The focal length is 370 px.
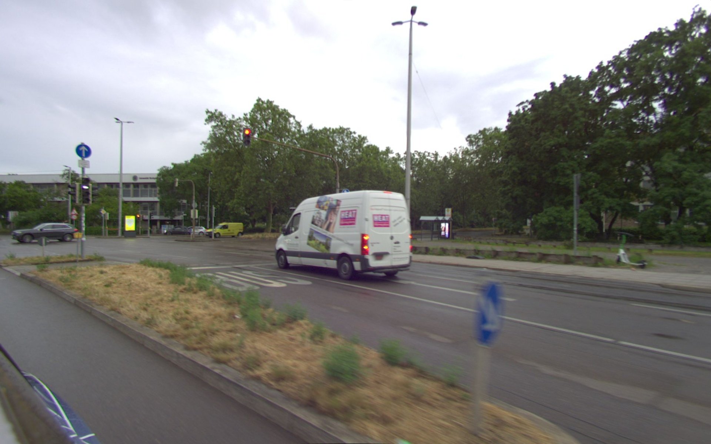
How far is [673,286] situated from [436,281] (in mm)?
5938

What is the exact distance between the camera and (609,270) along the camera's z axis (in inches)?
488

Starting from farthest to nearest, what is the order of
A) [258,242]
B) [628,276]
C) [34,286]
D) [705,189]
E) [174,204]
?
[174,204] > [258,242] > [705,189] > [628,276] > [34,286]

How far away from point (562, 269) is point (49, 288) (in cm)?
1491

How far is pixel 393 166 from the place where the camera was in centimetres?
6796

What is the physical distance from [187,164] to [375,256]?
2440 inches

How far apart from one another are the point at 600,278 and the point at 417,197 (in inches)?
2130

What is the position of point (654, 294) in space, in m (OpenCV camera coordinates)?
(7.29, 1.72, 8.85)

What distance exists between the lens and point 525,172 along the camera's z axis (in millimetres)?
34786

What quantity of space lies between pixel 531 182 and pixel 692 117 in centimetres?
1155

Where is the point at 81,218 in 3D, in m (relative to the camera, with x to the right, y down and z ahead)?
(-41.57, -0.27, 57.14)

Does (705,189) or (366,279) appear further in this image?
(705,189)

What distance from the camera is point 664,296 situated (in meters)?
8.50

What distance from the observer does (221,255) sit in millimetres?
22197

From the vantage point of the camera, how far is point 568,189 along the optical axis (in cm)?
3702

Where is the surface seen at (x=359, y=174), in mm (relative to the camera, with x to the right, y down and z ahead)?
(1226, -5840, 47939)

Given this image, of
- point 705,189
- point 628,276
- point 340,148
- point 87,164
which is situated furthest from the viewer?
point 340,148

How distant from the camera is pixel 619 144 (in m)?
29.1

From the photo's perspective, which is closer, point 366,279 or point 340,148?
point 366,279

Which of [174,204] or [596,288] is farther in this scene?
[174,204]

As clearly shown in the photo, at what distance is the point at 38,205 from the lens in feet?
209

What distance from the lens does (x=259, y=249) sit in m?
29.9

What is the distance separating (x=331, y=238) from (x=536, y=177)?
28.4m
